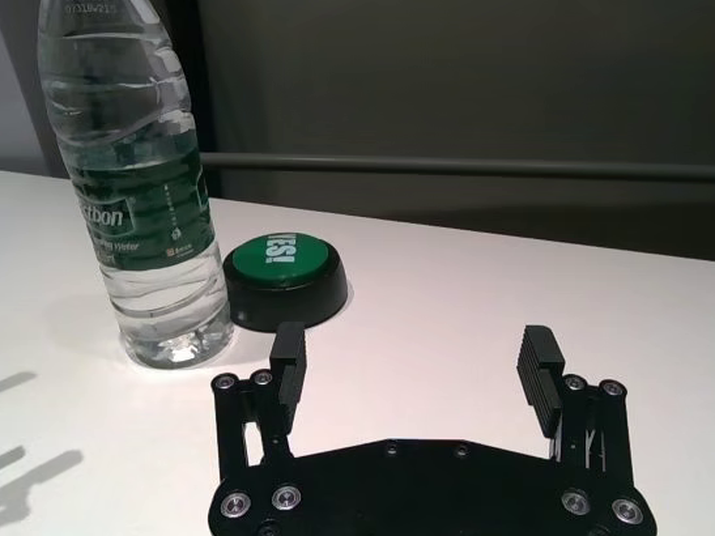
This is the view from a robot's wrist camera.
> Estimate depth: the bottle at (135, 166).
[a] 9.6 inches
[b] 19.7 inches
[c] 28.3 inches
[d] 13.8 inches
a
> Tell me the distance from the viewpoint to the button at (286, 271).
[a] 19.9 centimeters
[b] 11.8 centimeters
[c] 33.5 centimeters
c
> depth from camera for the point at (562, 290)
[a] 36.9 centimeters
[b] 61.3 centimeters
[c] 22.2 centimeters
a
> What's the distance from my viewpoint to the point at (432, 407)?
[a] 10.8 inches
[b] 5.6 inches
a
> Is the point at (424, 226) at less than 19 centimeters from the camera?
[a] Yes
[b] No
b
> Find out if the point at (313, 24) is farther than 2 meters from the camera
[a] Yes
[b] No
b
